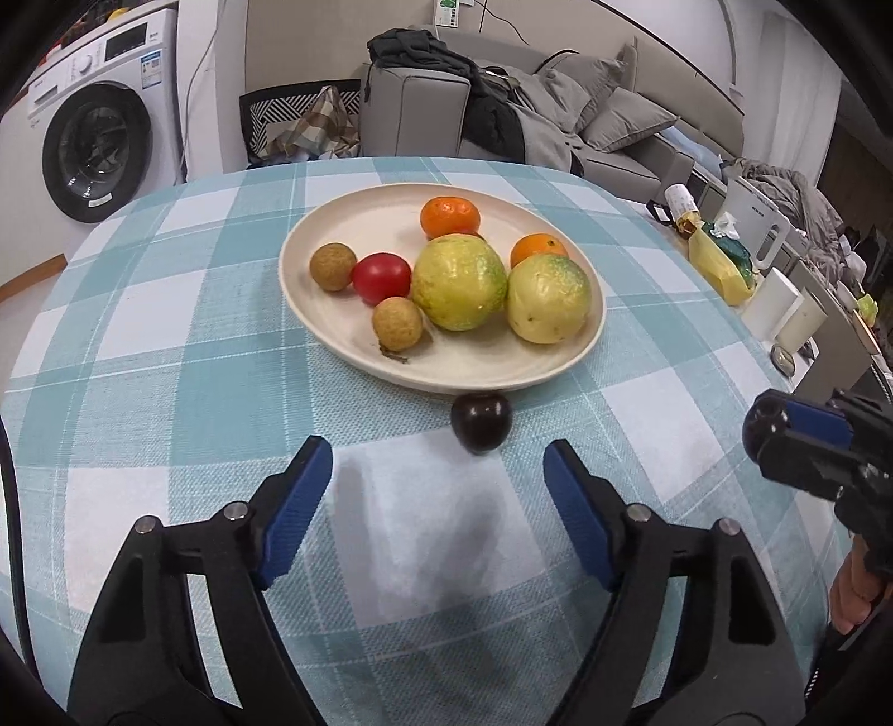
> If a finger tracing straight across the picture must touch the orange fruit seen at x=537, y=243 before the red tomato seen at x=383, y=276, does it start from the right or left?
right
> In which direction, rightward or leftward from the camera, would a sideways sweep of the red tomato seen at x=383, y=276 bring it into contact with the orange fruit seen at x=537, y=243?
rightward
